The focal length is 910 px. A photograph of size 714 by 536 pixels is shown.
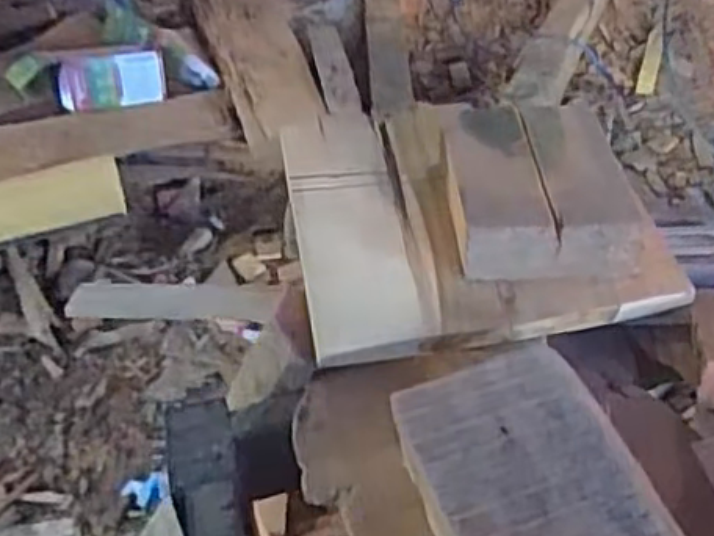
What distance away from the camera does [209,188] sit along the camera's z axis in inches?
87.16

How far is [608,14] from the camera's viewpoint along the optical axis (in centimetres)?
277.0

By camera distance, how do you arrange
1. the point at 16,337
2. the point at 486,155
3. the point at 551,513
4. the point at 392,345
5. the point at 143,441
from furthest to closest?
the point at 16,337 > the point at 143,441 > the point at 486,155 > the point at 392,345 > the point at 551,513

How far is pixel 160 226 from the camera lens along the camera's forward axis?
2.137 m

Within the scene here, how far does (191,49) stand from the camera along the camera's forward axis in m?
2.408

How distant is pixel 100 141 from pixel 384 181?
5.102 feet

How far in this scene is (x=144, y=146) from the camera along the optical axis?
7.282 feet

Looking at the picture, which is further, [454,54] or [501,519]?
[454,54]

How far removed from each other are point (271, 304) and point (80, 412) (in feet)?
3.420

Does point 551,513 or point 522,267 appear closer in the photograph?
point 551,513

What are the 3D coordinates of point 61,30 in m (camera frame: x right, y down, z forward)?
(-0.732, -0.612, 2.463)

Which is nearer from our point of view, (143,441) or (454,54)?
(143,441)

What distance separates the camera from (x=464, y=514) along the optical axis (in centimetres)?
53.6

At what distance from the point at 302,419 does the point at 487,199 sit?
0.721 feet

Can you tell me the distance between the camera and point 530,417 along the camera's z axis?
579 millimetres

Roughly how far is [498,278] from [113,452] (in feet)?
3.567

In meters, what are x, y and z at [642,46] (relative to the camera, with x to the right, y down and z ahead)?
(0.825, -0.641, 2.489)

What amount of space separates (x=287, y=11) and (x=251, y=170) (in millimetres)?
723

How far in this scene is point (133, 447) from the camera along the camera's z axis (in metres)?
1.633

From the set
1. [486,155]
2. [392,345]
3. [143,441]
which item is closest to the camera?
[392,345]

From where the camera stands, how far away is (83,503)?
1.561 m

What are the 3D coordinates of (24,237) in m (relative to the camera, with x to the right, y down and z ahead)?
(-0.662, -0.070, 2.035)

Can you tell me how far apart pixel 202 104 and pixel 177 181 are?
0.761ft
